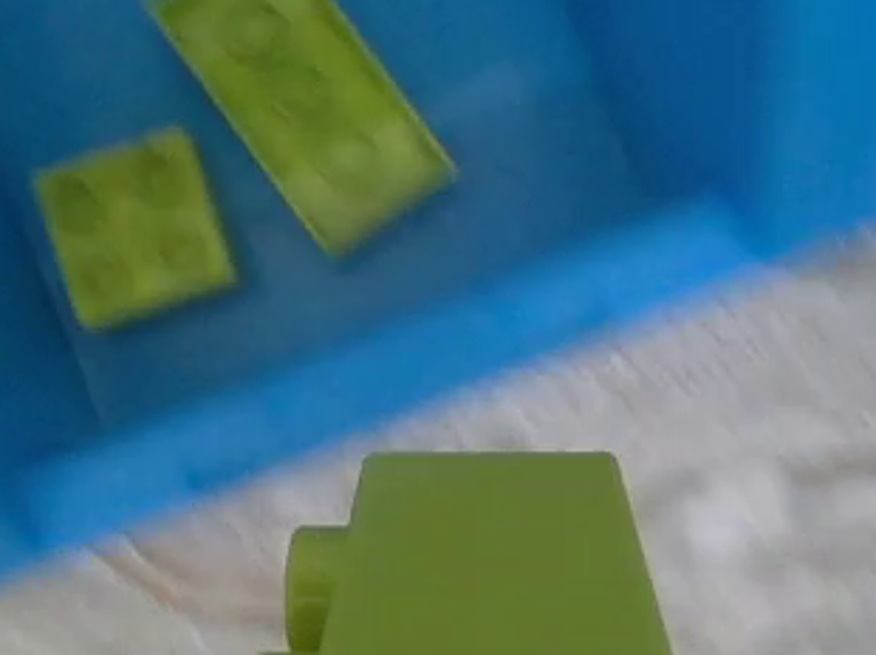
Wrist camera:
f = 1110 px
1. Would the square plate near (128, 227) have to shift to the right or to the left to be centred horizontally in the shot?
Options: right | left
right
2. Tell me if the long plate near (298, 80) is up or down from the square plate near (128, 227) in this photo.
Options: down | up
up
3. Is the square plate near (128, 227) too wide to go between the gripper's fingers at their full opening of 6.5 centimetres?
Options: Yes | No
No
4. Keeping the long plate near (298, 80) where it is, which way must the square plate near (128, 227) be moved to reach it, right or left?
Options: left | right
right
